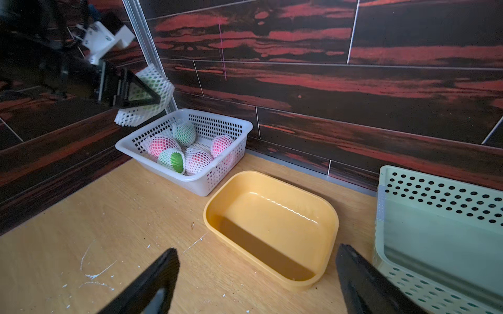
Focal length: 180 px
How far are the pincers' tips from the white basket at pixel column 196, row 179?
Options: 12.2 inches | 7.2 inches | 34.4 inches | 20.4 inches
12.2 inches
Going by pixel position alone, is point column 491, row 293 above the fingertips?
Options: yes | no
no
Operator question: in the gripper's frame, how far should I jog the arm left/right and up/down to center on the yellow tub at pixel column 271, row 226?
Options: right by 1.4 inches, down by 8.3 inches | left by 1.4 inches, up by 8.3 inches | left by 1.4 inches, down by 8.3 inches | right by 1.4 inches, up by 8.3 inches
right by 1.4 inches, down by 8.3 inches
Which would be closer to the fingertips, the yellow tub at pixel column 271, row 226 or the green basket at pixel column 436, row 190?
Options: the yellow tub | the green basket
the yellow tub
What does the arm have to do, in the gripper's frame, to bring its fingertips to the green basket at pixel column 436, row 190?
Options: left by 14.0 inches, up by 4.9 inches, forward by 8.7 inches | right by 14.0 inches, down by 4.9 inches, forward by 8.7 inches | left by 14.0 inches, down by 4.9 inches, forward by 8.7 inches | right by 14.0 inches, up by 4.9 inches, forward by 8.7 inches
right by 14.0 inches, down by 4.9 inches, forward by 8.7 inches
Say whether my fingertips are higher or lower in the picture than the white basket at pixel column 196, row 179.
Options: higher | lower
lower
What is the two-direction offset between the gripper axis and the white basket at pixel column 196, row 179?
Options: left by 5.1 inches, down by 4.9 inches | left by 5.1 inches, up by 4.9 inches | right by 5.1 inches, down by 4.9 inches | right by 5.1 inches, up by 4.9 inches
left by 5.1 inches, down by 4.9 inches
